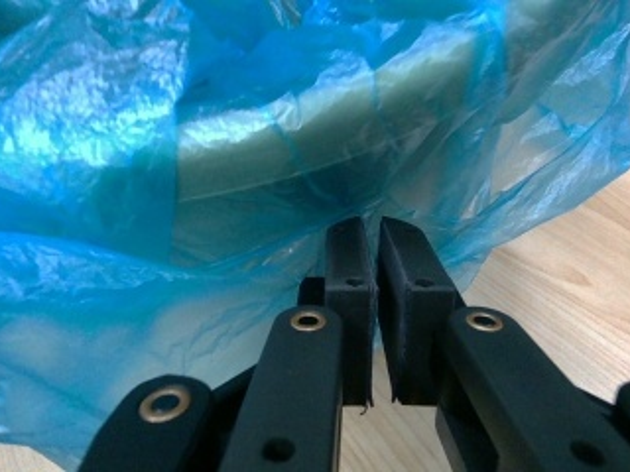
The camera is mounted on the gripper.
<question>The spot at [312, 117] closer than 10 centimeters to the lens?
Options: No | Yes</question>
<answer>Yes</answer>
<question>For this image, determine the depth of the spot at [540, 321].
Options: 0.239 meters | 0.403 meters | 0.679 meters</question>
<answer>0.239 meters</answer>
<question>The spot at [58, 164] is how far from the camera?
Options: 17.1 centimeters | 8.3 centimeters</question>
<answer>8.3 centimeters</answer>
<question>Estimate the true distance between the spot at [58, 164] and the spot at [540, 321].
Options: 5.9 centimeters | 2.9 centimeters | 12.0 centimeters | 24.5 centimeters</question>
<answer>24.5 centimeters</answer>
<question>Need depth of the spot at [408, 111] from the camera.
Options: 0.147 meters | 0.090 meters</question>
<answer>0.090 meters</answer>
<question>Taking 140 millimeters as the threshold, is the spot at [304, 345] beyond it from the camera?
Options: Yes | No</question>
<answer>No</answer>
